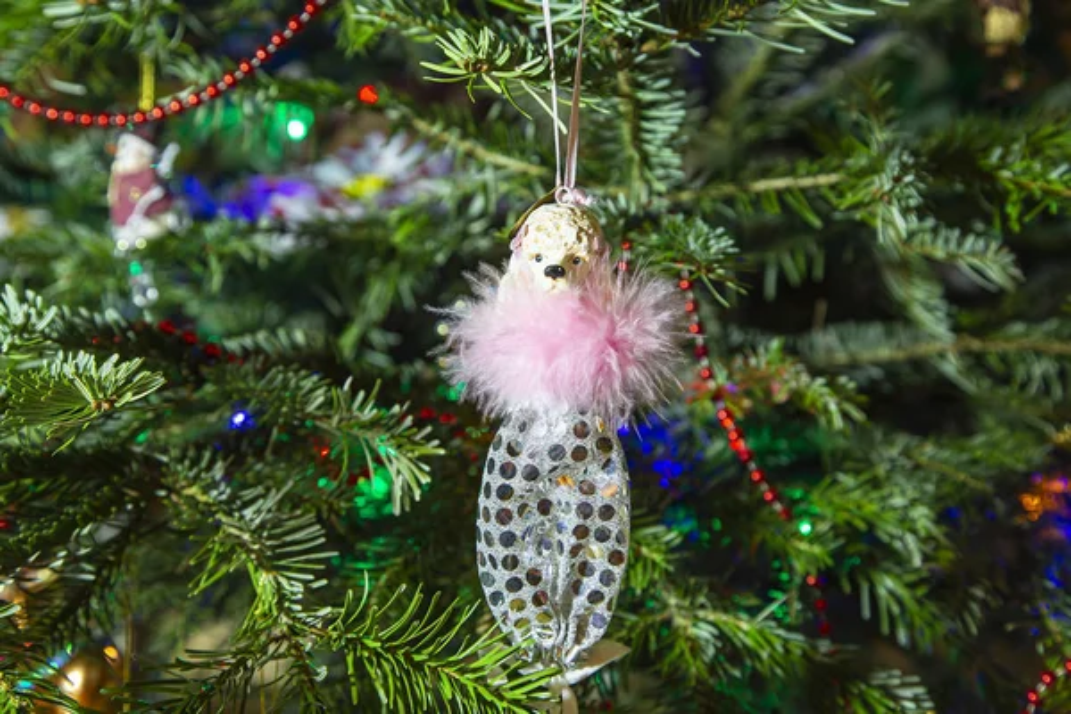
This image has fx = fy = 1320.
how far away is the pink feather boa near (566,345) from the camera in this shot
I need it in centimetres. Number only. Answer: 36.7
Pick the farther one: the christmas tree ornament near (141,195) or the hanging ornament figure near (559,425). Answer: christmas tree ornament
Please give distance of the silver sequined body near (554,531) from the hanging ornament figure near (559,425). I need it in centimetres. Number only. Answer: 3.1
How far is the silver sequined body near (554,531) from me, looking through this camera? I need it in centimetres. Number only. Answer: 38.2
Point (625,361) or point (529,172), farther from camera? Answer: point (529,172)
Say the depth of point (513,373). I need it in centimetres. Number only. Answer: 37.3
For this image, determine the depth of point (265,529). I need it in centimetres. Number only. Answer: 37.6
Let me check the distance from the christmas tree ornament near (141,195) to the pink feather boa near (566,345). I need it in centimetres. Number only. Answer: 23.3
